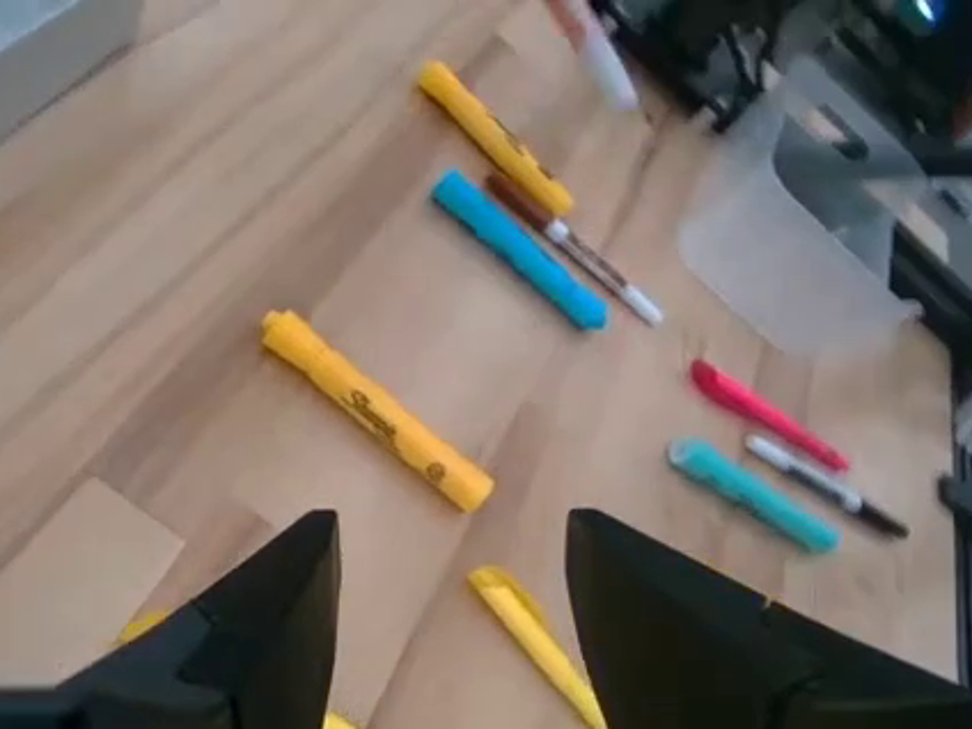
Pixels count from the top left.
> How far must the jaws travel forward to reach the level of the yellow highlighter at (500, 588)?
6.8 inches
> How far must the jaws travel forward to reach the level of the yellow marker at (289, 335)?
8.2 inches
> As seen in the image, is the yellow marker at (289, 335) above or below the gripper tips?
above
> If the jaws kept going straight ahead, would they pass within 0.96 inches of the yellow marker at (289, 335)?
no
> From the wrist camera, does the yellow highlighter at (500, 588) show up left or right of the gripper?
right
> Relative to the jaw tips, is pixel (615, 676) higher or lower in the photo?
lower
